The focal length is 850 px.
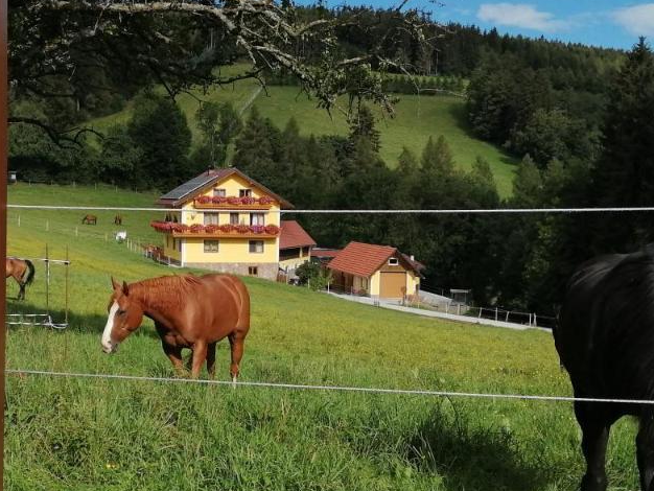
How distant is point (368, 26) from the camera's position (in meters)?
12.4

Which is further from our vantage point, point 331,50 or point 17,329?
point 331,50

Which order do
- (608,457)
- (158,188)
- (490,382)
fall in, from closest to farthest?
1. (608,457)
2. (490,382)
3. (158,188)

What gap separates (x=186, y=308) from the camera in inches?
348

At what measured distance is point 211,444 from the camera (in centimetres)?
677

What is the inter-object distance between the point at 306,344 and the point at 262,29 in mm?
5375

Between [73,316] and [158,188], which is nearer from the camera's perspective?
[73,316]

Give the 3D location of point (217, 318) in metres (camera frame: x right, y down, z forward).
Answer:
(-1.20, 0.79, 9.26)

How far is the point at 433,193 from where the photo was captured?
5513 cm

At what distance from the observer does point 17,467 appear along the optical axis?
6440mm

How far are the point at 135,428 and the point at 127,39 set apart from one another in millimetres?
8254

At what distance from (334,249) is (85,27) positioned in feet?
36.5

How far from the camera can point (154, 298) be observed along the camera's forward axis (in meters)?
8.65

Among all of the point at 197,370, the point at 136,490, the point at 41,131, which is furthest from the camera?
the point at 41,131

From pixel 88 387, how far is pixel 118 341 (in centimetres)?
100

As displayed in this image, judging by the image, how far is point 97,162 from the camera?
2980 centimetres

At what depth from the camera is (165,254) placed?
12141mm

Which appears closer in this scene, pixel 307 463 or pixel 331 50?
pixel 307 463

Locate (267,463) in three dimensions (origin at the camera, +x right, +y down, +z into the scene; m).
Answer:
(-0.46, 1.67, 6.55)

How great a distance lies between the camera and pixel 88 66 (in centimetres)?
1470

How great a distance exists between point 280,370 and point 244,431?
128 inches

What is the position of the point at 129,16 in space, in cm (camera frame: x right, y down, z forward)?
(-299, -347, 1267)

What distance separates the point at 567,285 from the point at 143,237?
8.51 meters
